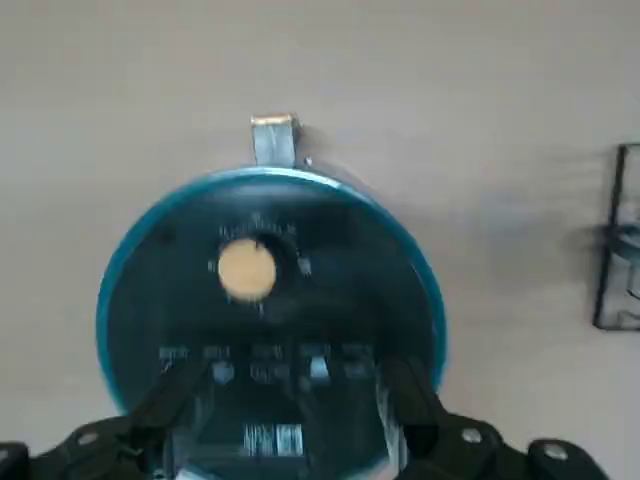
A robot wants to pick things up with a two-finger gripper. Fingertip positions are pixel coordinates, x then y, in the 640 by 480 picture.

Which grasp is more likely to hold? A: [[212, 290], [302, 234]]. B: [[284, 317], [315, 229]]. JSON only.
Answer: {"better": "A", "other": "slips"}

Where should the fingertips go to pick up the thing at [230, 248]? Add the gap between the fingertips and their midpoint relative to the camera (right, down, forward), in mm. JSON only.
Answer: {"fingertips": [[217, 227], [297, 296]], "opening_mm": 58, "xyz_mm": [-36, 10, 212]}

